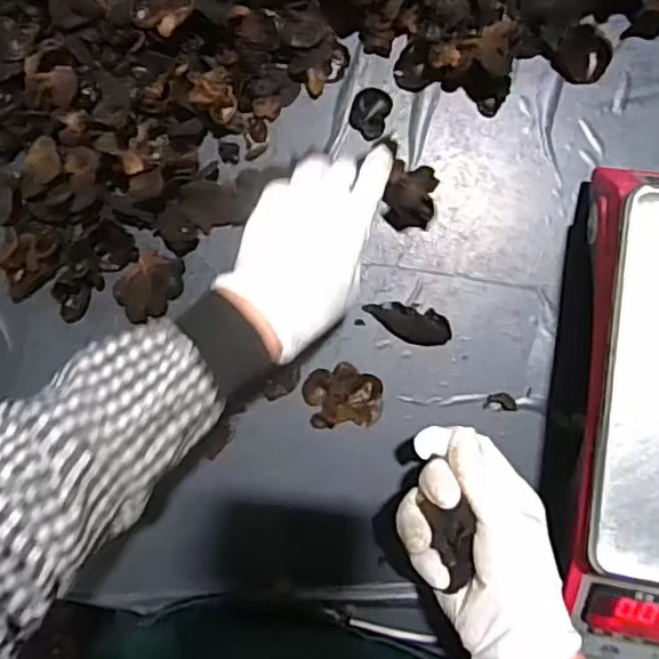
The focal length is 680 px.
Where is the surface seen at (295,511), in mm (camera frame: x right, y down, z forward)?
(-27, 132, 524)

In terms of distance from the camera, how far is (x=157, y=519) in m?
0.52

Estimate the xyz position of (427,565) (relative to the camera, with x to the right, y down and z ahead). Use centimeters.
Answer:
(5.6, 13.4, 41.8)

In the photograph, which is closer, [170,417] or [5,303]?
[170,417]

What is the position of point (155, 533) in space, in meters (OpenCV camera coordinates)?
(-0.130, 0.150, 0.523)

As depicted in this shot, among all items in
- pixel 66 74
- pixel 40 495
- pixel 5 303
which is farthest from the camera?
pixel 5 303

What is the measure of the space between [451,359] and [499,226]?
0.10 m

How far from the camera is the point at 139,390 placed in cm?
36.9

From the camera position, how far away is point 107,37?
0.49 metres

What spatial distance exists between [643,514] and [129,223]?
0.39 metres

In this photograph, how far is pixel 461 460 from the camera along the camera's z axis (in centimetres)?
43.1

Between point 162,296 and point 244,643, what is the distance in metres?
0.24

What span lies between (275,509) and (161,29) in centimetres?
36.2

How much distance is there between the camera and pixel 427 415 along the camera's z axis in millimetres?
512

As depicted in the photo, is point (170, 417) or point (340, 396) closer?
point (170, 417)

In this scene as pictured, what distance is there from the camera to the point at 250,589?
522mm

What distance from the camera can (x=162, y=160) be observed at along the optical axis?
1.577 feet

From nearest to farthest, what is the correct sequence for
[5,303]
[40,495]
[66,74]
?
[40,495]
[66,74]
[5,303]

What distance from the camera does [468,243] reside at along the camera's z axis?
509 mm

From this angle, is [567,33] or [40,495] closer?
[40,495]

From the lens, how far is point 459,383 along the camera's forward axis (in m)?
0.51

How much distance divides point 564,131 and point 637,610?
0.32 m

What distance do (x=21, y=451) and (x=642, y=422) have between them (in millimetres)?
338
